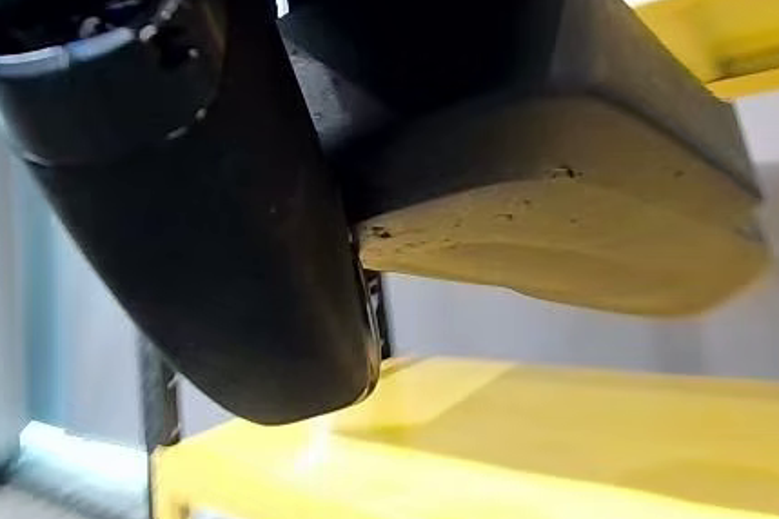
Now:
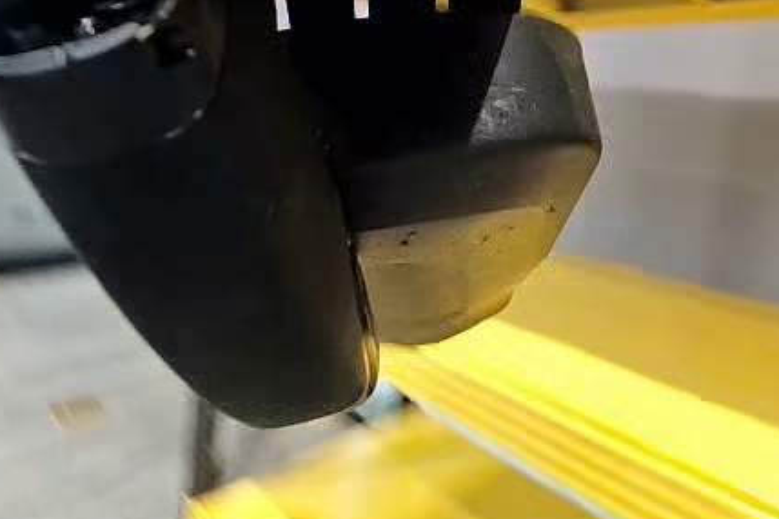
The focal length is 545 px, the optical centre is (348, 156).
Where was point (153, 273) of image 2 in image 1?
on the gripper
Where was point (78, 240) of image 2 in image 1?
on the gripper
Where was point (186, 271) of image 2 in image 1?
on the gripper
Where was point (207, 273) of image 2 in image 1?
on the gripper
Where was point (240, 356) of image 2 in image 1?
on the gripper
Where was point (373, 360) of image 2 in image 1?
on the gripper
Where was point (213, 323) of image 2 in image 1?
on the gripper
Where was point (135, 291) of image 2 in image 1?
on the gripper
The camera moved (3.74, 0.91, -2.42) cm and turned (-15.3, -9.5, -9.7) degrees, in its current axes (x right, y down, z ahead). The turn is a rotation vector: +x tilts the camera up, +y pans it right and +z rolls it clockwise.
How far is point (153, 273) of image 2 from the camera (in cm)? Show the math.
Same point in image 1: it moves with the camera, so can't triangulate
Estimated depth: about 6.8 cm
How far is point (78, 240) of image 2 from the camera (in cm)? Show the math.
Same point in image 1: it moves with the camera, so can't triangulate
Estimated depth: about 6.6 cm
